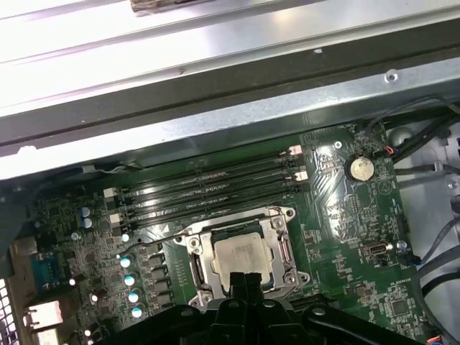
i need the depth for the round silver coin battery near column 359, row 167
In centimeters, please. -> About 23.3 cm.
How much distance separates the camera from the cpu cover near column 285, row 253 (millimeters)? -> About 231 mm.
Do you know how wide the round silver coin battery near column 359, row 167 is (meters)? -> About 0.023 m.
